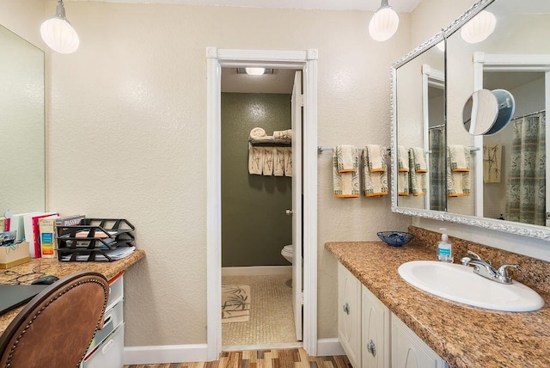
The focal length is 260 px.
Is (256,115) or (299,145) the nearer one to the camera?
(299,145)

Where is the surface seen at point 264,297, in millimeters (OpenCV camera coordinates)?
(-120, 1261, 2865)

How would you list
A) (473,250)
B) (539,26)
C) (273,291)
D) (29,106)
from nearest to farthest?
1. (539,26)
2. (473,250)
3. (29,106)
4. (273,291)

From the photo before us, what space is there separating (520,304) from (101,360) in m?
2.01

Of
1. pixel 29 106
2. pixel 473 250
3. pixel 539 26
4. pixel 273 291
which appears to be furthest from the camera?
pixel 273 291

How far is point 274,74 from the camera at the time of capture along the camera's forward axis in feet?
9.63

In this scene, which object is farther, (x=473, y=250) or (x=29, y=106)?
(x=29, y=106)

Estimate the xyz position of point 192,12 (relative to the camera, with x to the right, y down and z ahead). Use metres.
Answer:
(-0.59, -1.22, 1.83)

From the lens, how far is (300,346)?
1.97 meters

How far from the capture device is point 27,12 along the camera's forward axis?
1652mm

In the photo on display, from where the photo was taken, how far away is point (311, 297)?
6.15 feet

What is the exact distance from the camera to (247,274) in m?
3.54

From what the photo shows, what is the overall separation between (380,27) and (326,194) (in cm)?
107

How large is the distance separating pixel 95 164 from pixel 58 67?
71 centimetres

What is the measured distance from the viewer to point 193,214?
1.84 meters

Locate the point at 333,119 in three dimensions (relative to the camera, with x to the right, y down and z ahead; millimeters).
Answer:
(435, -473, 1898)

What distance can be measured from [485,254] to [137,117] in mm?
2236

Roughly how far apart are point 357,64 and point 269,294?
8.12 feet

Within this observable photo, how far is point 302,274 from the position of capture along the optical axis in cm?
201

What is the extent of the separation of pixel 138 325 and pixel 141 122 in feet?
4.74

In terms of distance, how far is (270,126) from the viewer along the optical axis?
11.6ft

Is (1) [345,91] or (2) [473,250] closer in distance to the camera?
(2) [473,250]

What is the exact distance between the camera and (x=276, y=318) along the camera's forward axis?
7.84 feet
